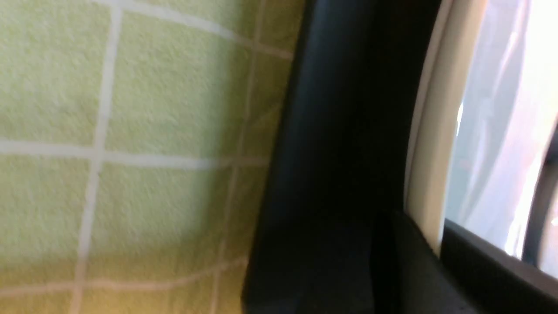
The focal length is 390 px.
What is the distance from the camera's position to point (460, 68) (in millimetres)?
100

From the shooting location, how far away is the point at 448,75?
0.330 feet

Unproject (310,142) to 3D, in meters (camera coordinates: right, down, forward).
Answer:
(0.009, -0.006, 0.124)

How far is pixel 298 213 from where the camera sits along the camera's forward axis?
0.419 ft

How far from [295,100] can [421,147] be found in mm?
39

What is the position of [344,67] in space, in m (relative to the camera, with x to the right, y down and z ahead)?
(0.020, -0.030, 0.126)

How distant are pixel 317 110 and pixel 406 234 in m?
0.047

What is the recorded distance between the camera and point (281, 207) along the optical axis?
0.404 ft

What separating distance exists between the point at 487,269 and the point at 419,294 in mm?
17

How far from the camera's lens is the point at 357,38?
126mm

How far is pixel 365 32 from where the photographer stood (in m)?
0.127

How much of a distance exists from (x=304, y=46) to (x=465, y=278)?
75 millimetres

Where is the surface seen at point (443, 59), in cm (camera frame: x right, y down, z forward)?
(4.2, -2.6, 10.2)

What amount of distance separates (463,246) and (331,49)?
0.067 metres

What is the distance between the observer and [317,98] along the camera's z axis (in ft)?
0.401

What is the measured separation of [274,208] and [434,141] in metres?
0.050

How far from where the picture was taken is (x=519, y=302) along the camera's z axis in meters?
0.077

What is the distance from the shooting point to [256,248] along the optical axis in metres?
0.122
